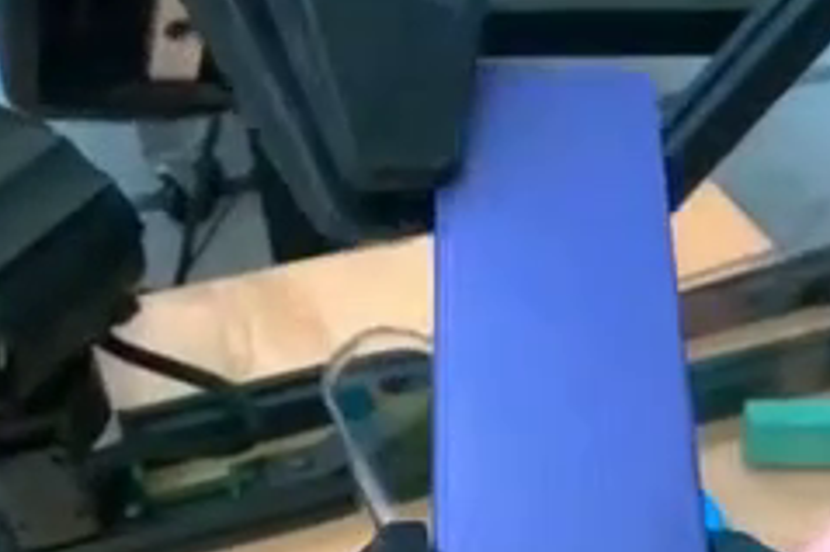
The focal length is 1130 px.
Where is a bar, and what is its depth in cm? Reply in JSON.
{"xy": [553, 428], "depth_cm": 10.3}
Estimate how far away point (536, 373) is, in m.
0.105
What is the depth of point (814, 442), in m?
0.458
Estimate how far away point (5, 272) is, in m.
0.341
